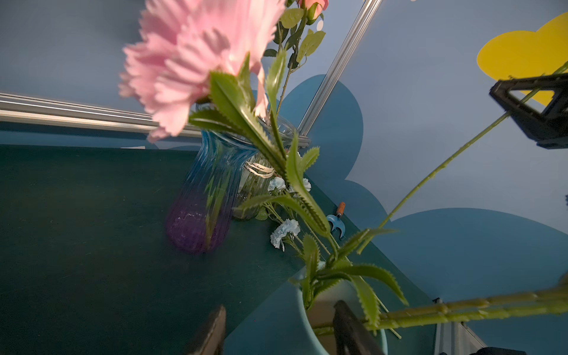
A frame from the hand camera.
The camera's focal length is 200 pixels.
Q1. How much more forward travel do the fingers need to be level with the vase at pixel (x=198, y=221)?
a) 0.102 m
b) 0.340 m
c) 0.056 m
d) 0.186 m
A1. d

Q2. How far to the left or right of where the gripper is pointing is the vase at pixel (x=198, y=221)?
a) left: 0.124 m
b) right: 0.124 m
A2. a

